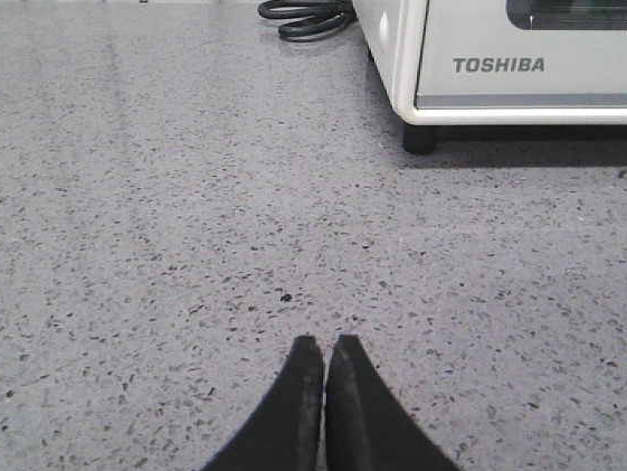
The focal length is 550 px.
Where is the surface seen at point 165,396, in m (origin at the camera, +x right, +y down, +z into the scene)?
(-0.044, 0.048, 0.167)

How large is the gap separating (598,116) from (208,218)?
0.17 meters

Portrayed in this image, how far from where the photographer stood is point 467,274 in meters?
0.21

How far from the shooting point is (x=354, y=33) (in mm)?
454

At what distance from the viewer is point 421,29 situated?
232mm

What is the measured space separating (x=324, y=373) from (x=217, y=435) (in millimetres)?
71

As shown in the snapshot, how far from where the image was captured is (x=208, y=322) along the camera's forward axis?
0.625 feet

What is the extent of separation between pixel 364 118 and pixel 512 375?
0.627ft

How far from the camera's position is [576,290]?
20.1 cm

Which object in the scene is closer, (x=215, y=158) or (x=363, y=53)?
(x=215, y=158)

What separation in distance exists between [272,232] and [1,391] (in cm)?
10.9

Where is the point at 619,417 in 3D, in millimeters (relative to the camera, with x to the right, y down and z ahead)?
(87, 52, 158)

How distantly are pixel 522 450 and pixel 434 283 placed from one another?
68 mm

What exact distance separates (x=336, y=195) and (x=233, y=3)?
13.97 inches

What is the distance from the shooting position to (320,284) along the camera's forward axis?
0.673 ft

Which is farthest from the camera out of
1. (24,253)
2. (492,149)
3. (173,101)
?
(173,101)

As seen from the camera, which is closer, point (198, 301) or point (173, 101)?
point (198, 301)

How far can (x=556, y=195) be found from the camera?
0.827 feet

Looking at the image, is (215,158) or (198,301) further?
(215,158)

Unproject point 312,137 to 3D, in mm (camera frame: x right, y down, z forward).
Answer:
(-1, -54, 303)

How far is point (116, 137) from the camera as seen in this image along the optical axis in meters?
0.30

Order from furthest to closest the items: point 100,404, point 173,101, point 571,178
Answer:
point 173,101, point 571,178, point 100,404

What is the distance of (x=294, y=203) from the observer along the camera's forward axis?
25.0cm
